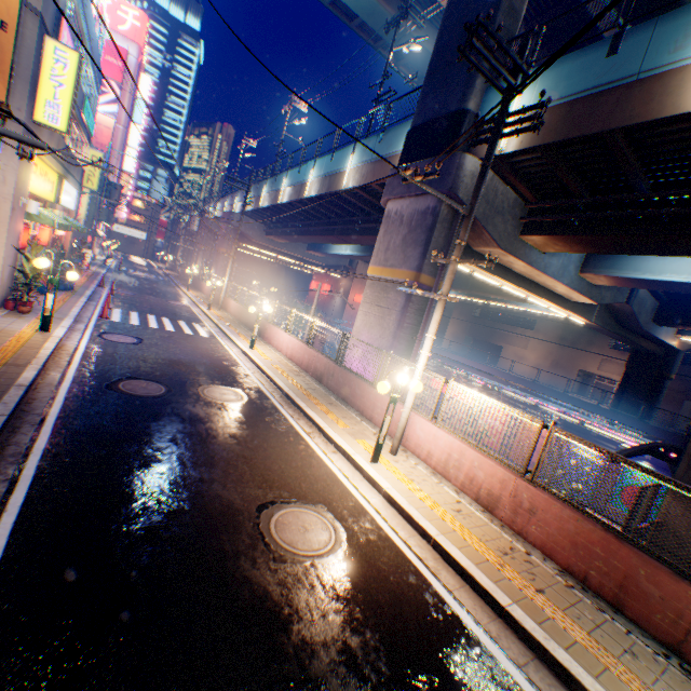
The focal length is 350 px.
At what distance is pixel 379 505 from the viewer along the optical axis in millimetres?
6703

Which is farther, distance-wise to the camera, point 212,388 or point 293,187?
point 293,187

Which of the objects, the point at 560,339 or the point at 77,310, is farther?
the point at 560,339

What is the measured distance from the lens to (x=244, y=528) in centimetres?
511

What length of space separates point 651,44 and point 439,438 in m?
10.6

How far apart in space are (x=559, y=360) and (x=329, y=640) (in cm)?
5284

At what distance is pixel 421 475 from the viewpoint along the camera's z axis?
8.09 m

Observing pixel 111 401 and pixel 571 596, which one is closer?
pixel 571 596

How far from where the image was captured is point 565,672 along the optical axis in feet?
13.4

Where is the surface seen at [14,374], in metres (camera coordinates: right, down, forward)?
(-6.98, 0.60, 7.29)

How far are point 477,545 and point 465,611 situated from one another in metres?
1.37

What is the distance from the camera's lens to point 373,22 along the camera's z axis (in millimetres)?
24906

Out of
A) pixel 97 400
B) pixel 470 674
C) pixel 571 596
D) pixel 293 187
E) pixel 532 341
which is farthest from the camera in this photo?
pixel 532 341

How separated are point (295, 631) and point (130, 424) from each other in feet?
17.2

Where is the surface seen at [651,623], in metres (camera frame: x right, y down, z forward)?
(4.40, 4.00, 4.97)

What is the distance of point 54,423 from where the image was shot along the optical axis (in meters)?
6.33

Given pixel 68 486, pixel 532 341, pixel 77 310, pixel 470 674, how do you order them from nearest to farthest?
1. pixel 470 674
2. pixel 68 486
3. pixel 77 310
4. pixel 532 341

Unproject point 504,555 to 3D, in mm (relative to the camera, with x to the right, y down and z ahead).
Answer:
(2737, 3609, 5938)

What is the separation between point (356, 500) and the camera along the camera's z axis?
669 centimetres

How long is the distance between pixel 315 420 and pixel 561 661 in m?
6.68

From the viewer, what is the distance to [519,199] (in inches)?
529

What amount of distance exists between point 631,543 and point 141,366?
1198 cm

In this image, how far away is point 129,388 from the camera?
8.73 metres
